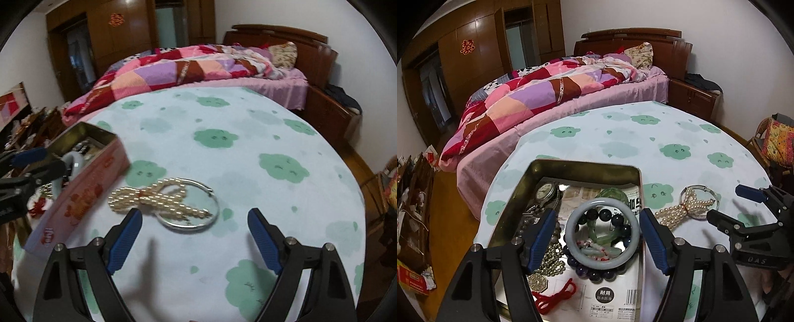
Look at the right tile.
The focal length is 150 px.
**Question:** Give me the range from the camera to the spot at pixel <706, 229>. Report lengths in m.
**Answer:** Close to 0.157 m.

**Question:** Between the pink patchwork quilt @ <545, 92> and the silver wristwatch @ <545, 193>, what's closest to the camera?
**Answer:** The silver wristwatch sits closer.

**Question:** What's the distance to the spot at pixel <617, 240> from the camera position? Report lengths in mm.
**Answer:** I'd say 161 mm.

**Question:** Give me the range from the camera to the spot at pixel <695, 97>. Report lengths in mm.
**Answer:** Looks like 1117 mm.

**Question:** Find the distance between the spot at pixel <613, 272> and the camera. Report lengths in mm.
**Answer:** Depth: 127 mm.

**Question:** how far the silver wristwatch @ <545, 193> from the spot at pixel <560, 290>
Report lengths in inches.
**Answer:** ~4.9 in

